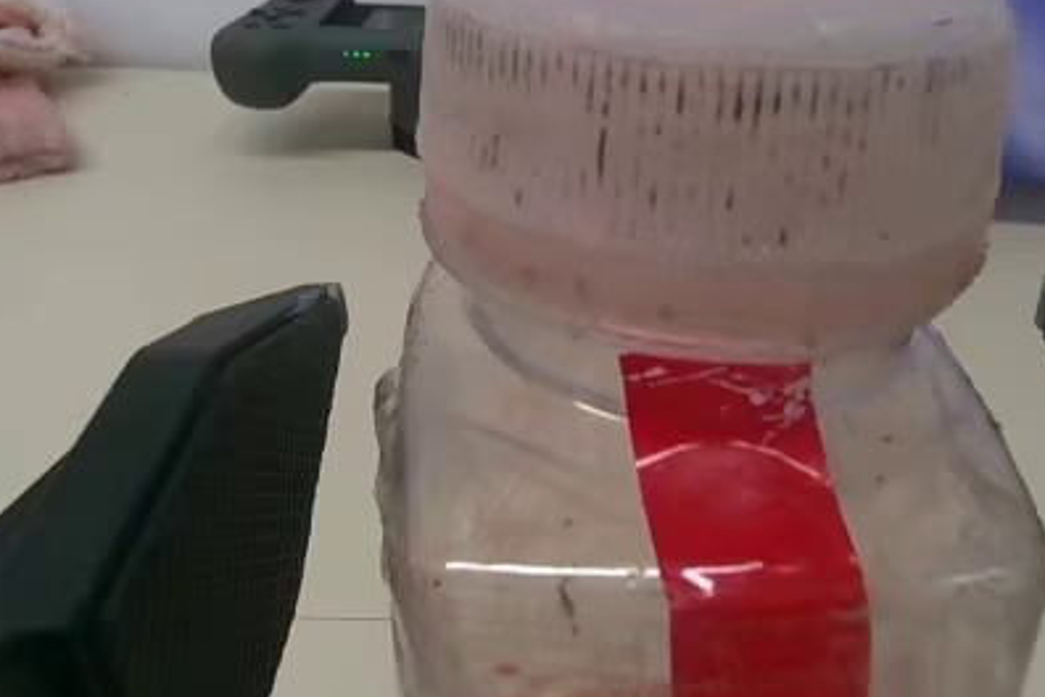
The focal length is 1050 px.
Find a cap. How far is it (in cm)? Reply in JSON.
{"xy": [695, 133], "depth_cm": 6.2}
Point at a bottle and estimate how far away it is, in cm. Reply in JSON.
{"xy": [716, 547], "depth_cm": 6.7}
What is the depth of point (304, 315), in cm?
9.3
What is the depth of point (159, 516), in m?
0.062
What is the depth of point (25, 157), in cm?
41.8
